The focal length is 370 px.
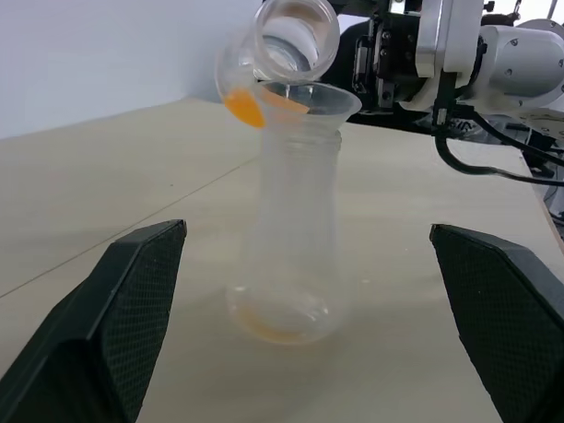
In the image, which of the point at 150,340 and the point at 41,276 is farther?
the point at 41,276

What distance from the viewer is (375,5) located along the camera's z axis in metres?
0.223

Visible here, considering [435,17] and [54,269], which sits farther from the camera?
[54,269]

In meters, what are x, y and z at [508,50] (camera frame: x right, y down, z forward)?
(0.146, -0.104, 0.231)

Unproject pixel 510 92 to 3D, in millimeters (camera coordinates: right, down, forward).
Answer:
(157, -82, 247)

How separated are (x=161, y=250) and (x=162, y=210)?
1.090ft

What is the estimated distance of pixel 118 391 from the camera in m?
0.063

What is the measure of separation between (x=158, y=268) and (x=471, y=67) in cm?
21.1

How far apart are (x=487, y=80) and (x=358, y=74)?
0.085 meters

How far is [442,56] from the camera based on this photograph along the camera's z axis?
201 mm

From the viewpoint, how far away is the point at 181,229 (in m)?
0.097

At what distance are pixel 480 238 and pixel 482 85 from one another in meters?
0.204

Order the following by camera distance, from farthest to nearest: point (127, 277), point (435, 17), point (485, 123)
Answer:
point (485, 123) > point (435, 17) > point (127, 277)

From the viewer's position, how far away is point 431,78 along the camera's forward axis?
0.222m

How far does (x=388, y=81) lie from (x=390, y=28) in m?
0.030

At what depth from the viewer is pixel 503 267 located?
0.233ft

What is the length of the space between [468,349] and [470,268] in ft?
0.061

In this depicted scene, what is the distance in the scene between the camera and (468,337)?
0.268 ft

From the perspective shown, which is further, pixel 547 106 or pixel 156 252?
pixel 547 106

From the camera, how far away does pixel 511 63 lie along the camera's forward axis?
0.767ft

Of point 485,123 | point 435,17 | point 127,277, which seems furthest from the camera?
point 485,123

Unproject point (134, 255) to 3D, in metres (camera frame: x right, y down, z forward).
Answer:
(-0.029, 0.009, 0.071)

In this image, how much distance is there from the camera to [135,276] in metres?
0.068
